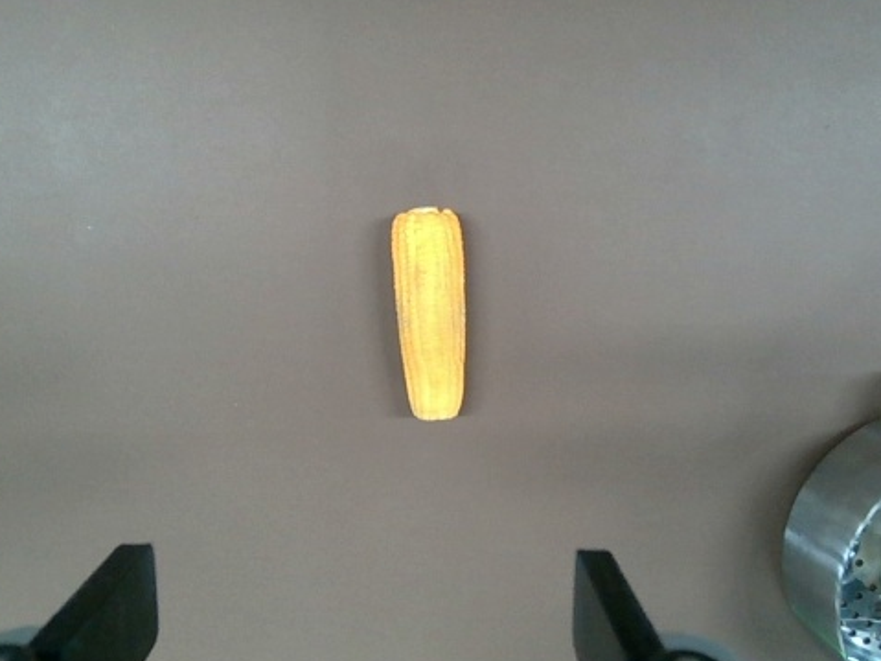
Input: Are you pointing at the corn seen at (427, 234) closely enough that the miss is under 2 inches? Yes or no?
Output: No
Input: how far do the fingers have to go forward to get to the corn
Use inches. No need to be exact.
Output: 14 inches forward.
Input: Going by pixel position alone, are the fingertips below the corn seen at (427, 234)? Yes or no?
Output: Yes.
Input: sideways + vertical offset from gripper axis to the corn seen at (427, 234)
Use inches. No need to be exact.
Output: 1 inch right and 3 inches up.
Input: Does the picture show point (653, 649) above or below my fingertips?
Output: In the picture, point (653, 649) is below the fingertips.
